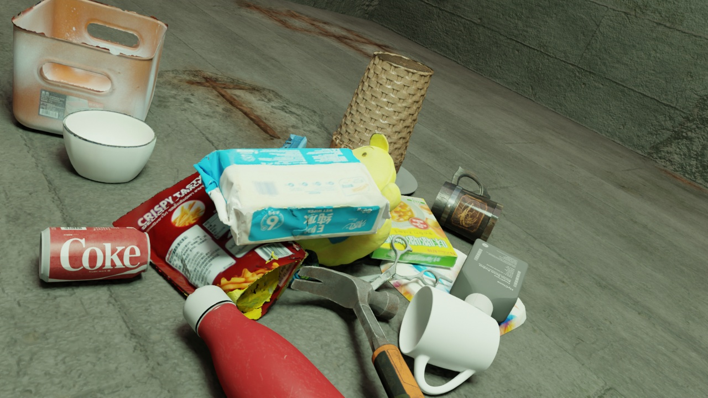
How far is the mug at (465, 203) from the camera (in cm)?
89.8
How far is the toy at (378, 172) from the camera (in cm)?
72.3
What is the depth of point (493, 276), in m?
0.665
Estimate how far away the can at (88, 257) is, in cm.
51.7
